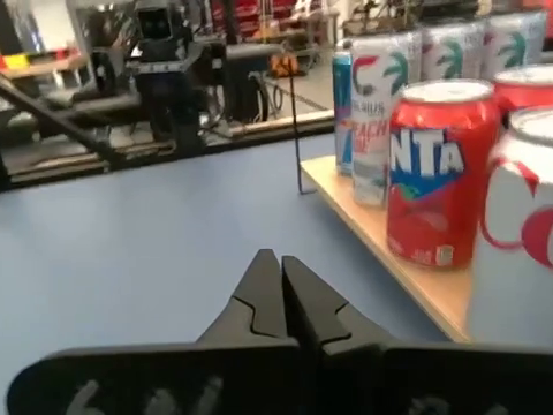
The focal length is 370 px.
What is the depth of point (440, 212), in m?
0.240
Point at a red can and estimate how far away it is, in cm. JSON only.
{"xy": [445, 121], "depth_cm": 21.9}
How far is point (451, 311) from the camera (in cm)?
22.1
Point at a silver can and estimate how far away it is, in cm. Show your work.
Position in the image: (386, 53)
Endpoints: (386, 34), (386, 183)
Apparent span = 183 - 34 = 149 px
Real span ≈ 12.7 cm
Depth = focal length * real span / apparent span = 370 * 12.7 / 149 = 31.5 cm
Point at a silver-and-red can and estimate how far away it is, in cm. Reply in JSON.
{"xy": [539, 304], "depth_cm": 17.1}
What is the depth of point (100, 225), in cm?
49.8
